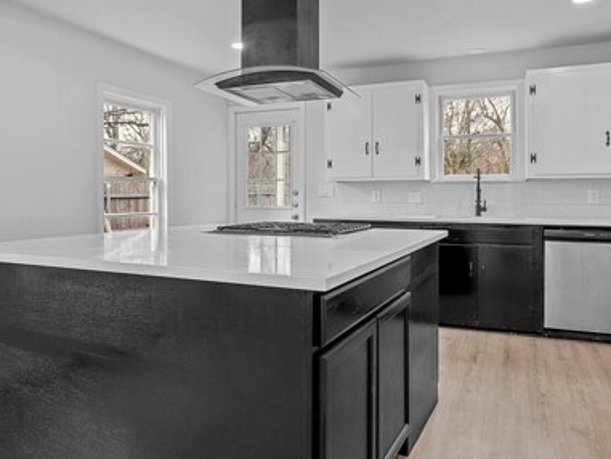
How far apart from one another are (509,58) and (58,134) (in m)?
3.93

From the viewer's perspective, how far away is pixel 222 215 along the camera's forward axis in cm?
572

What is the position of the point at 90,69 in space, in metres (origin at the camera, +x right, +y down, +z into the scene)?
(-1.71, -1.28, 3.93)

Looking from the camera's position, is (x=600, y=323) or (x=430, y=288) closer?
(x=430, y=288)

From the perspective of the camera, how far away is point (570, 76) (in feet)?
13.1

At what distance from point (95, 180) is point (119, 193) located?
0.40m

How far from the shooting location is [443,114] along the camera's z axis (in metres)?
4.83

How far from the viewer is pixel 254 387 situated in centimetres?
144

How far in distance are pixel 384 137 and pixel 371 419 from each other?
340 centimetres

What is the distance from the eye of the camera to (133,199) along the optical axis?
459cm

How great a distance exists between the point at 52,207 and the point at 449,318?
325 cm

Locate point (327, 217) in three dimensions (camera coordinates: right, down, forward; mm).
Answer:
(239, -135, 5086)

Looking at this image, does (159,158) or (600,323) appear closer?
(600,323)

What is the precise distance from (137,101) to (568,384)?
399 cm

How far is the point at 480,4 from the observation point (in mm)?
3295

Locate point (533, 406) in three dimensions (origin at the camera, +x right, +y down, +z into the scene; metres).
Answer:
(1.22, 0.94, 2.69)

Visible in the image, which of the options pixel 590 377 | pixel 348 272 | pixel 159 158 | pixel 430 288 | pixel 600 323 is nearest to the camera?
pixel 348 272

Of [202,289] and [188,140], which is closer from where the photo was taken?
[202,289]

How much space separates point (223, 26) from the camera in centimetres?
375

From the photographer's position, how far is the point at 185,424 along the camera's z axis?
1557 mm

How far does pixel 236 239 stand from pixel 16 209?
6.66 feet

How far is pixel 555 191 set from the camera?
4.41 meters

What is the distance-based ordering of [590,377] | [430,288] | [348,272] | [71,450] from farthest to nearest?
[590,377], [430,288], [71,450], [348,272]
